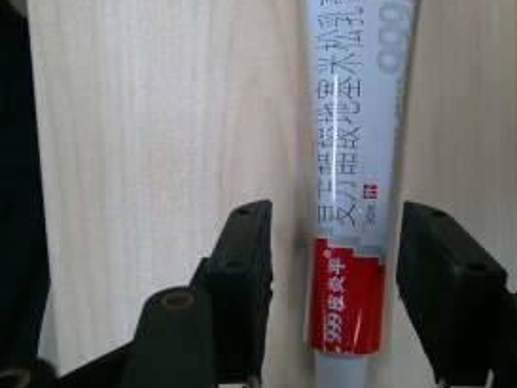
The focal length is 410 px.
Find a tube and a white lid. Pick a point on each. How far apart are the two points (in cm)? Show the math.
Tube: at (360, 6), depth ≈ 11.3 cm
White lid: at (338, 368), depth ≈ 11.2 cm
Difference across the image ≈ 9.9 cm
Depth difference = 11.3 - 11.2 = 0.1 cm
Total distance = sqrt(difference across the image^2 + depth difference^2) = sqrt(9.9^2 + 0.1^2) = 9.9 cm
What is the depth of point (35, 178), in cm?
19.7
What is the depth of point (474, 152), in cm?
12.5
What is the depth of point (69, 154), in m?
0.127
